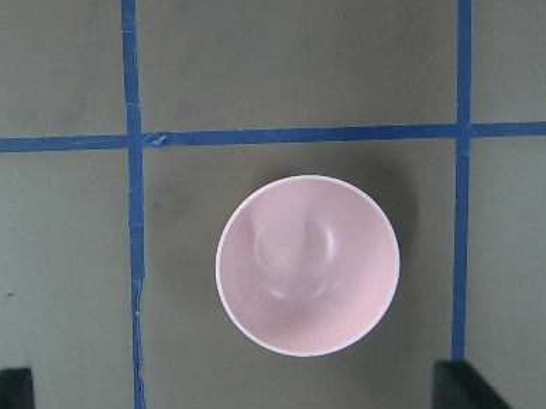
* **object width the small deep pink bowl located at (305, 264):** 0.118 m
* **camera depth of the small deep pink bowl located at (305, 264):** 0.474 m
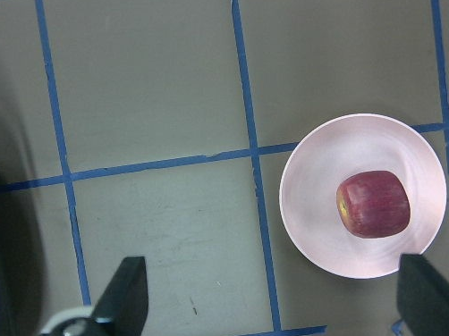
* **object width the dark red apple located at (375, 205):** 0.075 m
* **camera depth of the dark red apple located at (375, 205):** 0.443 m
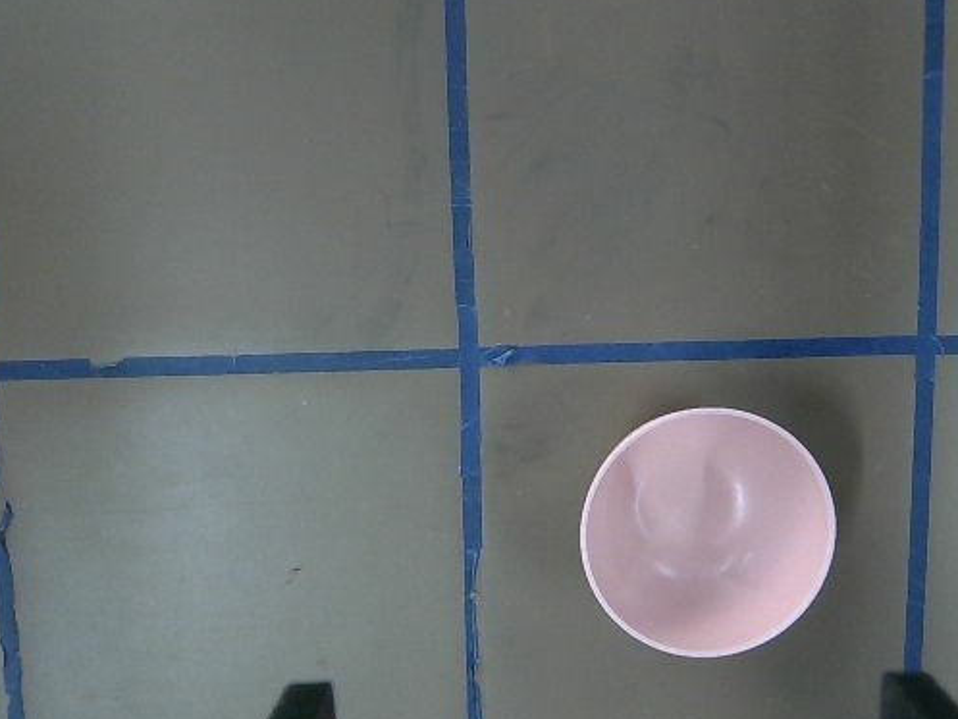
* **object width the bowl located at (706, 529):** 0.118 m
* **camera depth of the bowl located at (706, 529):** 0.468 m
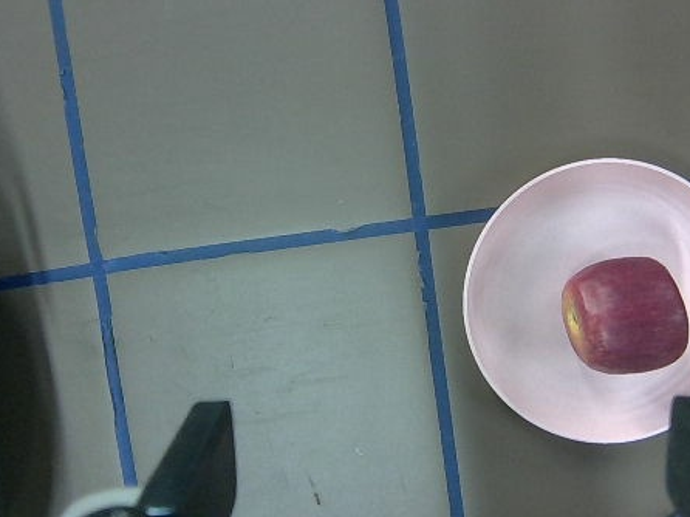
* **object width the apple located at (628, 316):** 0.077 m
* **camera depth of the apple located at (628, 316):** 0.444 m
